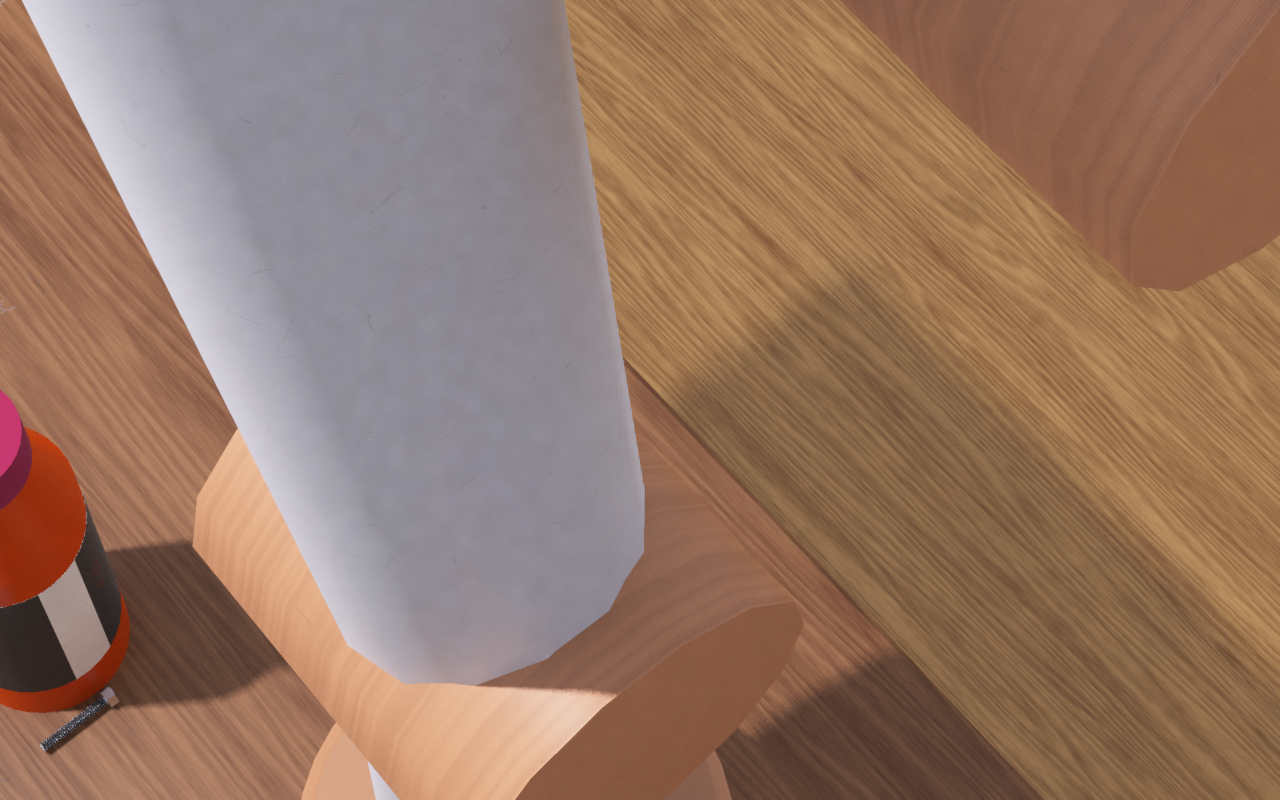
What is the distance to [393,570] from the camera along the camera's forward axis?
1.430ft

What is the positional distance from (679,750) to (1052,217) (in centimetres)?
133.4

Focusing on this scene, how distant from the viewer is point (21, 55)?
80.4cm

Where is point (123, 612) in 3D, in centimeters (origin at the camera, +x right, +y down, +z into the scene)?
(-13.4, 5.5, 71.3)

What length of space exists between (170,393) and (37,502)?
12.3cm

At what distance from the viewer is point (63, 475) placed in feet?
2.12

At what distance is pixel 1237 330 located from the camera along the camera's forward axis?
179.2cm

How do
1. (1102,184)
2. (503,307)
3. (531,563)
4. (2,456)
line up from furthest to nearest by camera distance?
(2,456)
(531,563)
(503,307)
(1102,184)

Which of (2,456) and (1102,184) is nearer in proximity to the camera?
(1102,184)

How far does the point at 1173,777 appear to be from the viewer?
165.3 centimetres

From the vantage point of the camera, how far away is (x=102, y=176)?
78.6 cm

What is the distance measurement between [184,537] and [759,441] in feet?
3.39

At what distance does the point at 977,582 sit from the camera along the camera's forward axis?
5.605ft

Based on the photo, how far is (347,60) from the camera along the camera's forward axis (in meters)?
0.29

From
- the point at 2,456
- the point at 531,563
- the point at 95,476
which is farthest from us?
the point at 95,476

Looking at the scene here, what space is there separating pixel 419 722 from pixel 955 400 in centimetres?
129.5

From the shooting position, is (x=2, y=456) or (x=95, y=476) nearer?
(x=2, y=456)

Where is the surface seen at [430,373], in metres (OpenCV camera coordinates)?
(-0.028, -0.004, 0.368)

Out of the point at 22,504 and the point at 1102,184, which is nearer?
the point at 1102,184

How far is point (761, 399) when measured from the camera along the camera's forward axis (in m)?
1.76

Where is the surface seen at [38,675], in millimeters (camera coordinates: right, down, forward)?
(-150, 69, 690)

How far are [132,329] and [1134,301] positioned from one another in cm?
113.7

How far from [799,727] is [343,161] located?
423 millimetres
